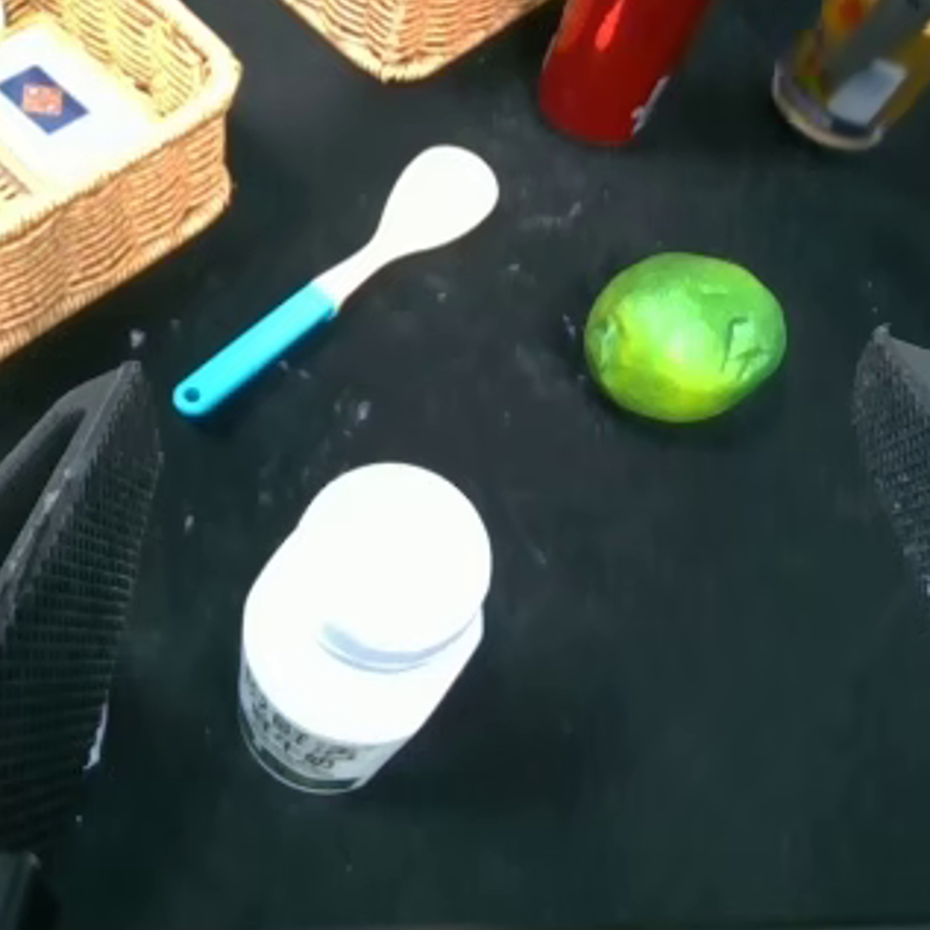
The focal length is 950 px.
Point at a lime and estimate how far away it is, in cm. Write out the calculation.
Position in the image: (685, 338)
Edge pixels: (585, 338), (784, 338)
Apparent span = 784 - 585 = 199 px
True span ≈ 7.6 cm
Depth = focal length · true span / apparent span = 950 · 7.6 / 199 = 36.3 cm
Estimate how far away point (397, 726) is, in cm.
21.4
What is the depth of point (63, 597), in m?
0.090
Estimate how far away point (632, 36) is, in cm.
40.8
